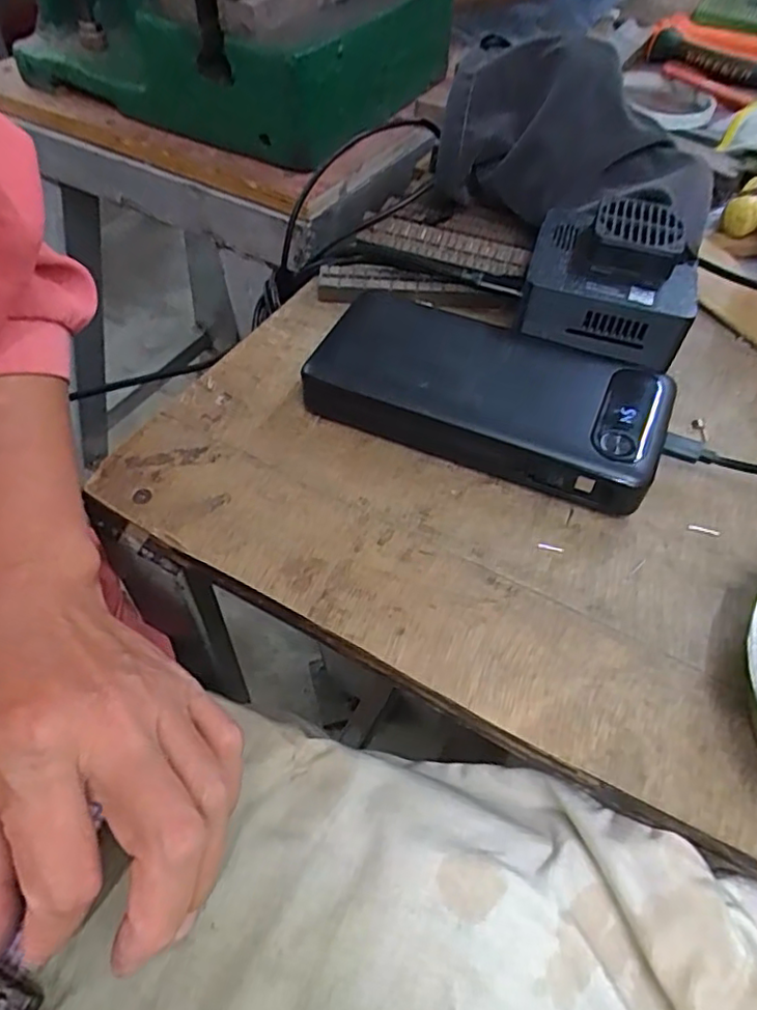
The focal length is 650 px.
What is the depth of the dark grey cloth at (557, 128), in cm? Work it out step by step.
Edge pixels: (435, 173), (712, 173)
True span ≈ 14.7 cm
Span in pixels = 712 - 435 = 277 px
Depth = focal length × true span / span in pixels = 650 × 14.7 / 277 = 34.5 cm
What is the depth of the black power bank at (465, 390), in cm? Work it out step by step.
Edge pixels: (313, 351), (661, 454)
True span ≈ 16.3 cm
Span in pixels = √((661 - 313)² + (454 - 351)²) = 363 px
Depth = focal length × true span / span in pixels = 650 × 16.3 / 363 = 29.2 cm
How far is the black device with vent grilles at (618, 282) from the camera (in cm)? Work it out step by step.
Edge pixels: (657, 191), (659, 373)
True span ≈ 8.4 cm
Span in pixels = √((659 - 657)² + (373 - 191)²) = 182 px
Depth = focal length × true span / span in pixels = 650 × 8.4 / 182 = 30.0 cm
